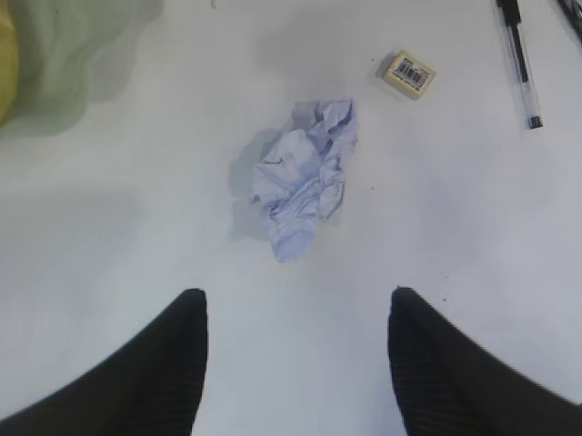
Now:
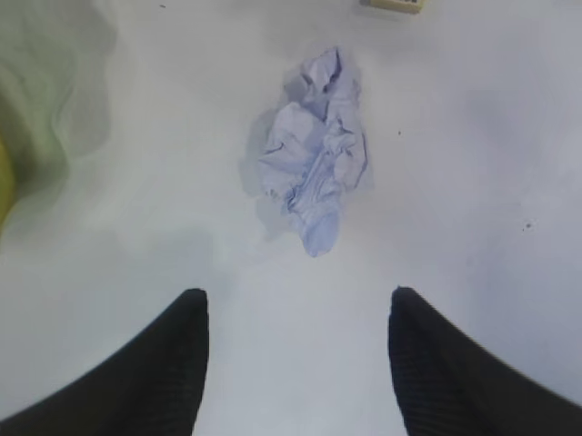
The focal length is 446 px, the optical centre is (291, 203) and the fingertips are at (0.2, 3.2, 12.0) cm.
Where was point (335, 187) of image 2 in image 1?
[316, 211]
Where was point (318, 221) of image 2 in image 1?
[292, 233]
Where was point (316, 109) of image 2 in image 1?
[317, 143]
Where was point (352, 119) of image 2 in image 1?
[347, 161]
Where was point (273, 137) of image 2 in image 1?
[275, 152]
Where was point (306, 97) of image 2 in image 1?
[311, 131]
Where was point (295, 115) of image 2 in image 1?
[300, 141]
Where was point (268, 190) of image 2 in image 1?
[254, 194]
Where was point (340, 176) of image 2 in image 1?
[323, 204]
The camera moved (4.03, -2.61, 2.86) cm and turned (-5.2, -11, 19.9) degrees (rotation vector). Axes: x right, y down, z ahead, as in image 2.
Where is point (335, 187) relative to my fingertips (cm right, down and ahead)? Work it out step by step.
Same point in image 1: (316, 211)
Lens distortion: small
Without the rotation = (316, 211) rotated by (5.2, 11, -19.9) degrees = (397, 146)
Disparity in x = 397 - 335 = 62 px
Pixels from centre = 397 - 291 = 106 px
Depth = (focal length × move right - pixels from centre × move ahead) / disparity = (446 × 4.03 - 106 × 2.86) / 62 = (1797.38 - 303.16) / 62 = 1494.22 / 62 = 24.1 cm
Right of the camera = (x - centre x) × depth / focal length = (335 - 291) × 24.1 / 446 = 2.4 cm
Down from the camera = (y - centre y) × depth / focal length = (187 - 203) × 24.1 / 446 = -0.9 cm
From the fingertips = (right, down, depth) - fingertips = (2.4, -0.9, 24.1) - (0.2, 3.2, 12.0) = (2.2, -4.1, 12.1) cm
Between the fingers? no
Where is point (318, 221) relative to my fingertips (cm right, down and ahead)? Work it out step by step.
Same point in image 1: (292, 233)
Lens distortion: small
Without the rotation = (292, 233) rotated by (5.2, 11, -19.9) degrees = (380, 176)
Disparity in x = 380 - 318 = 62 px
Pixels from centre = 380 - 291 = 89 px
Depth = (focal length × move right - pixels from centre × move ahead) / disparity = (446 × 4.03 - 89 × 2.86) / 62 = (1797.38 - 254.54) / 62 = 1542.84 / 62 = 24.9 cm
Right of the camera = (x - centre x) × depth / focal length = (318 - 291) × 24.9 / 446 = 1.5 cm
Down from the camera = (y - centre y) × depth / focal length = (221 - 203) × 24.9 / 446 = 1.0 cm
From the fingertips = (right, down, depth) - fingertips = (1.5, 1.0, 24.9) - (0.2, 3.2, 12.0) = (1.3, -2.2, 12.9) cm
Between the fingers? no
